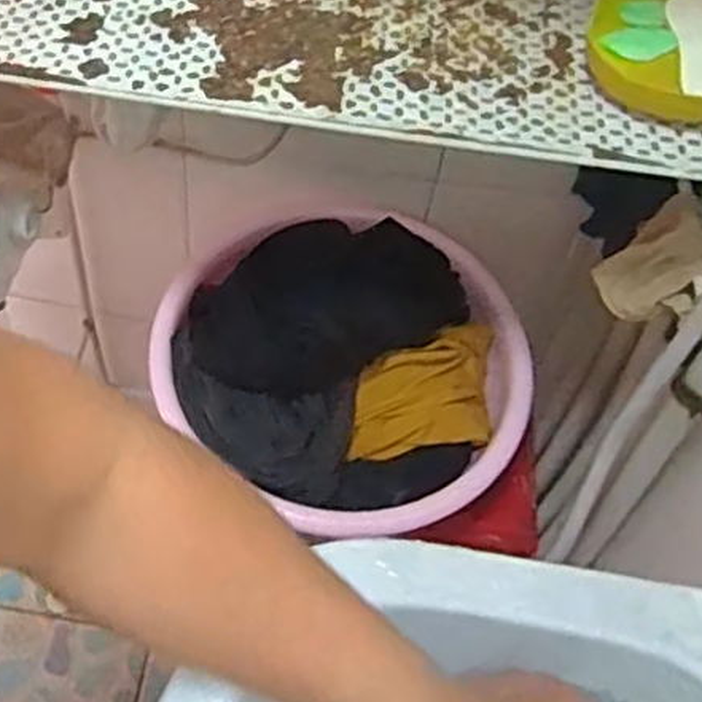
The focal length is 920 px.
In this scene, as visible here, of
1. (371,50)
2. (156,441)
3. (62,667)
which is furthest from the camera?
(62,667)

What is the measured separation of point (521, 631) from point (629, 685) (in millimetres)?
67

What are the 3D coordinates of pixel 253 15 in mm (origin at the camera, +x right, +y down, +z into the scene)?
(-61, -211, 558)

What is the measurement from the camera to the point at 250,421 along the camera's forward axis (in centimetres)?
78.7

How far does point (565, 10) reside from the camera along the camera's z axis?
0.601m

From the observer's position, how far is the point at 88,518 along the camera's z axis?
0.315 meters

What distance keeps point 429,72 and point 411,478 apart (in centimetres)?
39.5

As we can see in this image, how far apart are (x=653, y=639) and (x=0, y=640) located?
101.1 cm

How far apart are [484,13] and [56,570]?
0.441 m

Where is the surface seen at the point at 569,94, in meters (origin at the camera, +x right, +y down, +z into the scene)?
(0.129, -0.154, 0.552)

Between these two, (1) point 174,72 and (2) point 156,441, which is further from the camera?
(1) point 174,72

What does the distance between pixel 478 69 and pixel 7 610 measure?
1.051 metres

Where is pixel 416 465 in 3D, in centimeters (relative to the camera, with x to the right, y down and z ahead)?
(5.6, 9.9, 83.5)

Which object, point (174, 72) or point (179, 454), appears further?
point (174, 72)

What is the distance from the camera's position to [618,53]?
1.869 ft

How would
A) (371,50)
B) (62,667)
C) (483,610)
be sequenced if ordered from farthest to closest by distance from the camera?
1. (62,667)
2. (371,50)
3. (483,610)

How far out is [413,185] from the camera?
941 mm

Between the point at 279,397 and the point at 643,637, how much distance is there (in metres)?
0.383

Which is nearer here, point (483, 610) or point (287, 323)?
point (483, 610)

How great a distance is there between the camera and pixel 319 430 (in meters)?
0.785

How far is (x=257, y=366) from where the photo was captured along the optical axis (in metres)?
0.804

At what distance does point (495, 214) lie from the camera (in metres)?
0.953

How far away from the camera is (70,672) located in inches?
48.69
